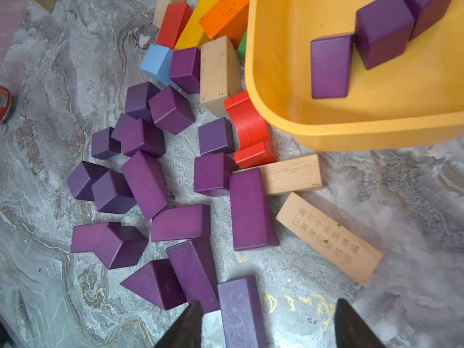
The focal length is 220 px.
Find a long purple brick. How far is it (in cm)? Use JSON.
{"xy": [191, 254], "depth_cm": 18.6}
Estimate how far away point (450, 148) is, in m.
0.15
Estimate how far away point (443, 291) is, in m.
0.14
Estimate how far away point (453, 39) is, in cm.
16.1
